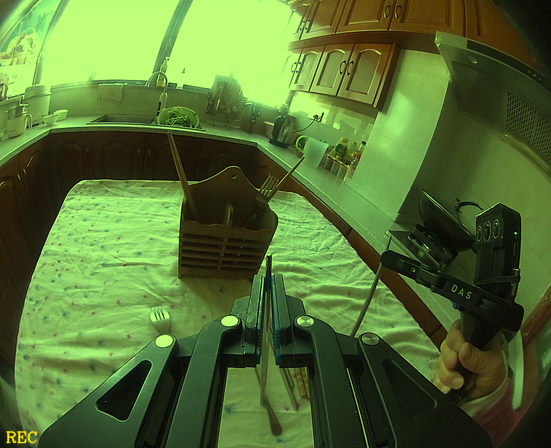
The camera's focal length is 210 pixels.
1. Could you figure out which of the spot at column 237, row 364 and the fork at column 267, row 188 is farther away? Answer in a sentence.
Between the fork at column 267, row 188 and the spot at column 237, row 364, the one that lies farther from the camera is the fork at column 267, row 188.
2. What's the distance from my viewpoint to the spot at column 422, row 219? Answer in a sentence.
The spot at column 422, row 219 has a depth from the camera of 25.7 inches.
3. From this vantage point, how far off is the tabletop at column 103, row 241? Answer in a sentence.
The distance between the lens and the tabletop at column 103, row 241 is 13.0 inches.
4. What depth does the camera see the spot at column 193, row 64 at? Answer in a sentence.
Measured from the camera, the spot at column 193, row 64 is 54.5 inches away.
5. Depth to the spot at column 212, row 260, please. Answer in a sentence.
The spot at column 212, row 260 appears at a camera distance of 13.3 inches.
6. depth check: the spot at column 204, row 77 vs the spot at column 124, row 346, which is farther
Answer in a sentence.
From the camera's viewpoint, the farther of the spot at column 204, row 77 and the spot at column 124, row 346 is the spot at column 204, row 77.
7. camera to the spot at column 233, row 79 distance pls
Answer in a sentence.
The depth of the spot at column 233, row 79 is 53.8 inches.
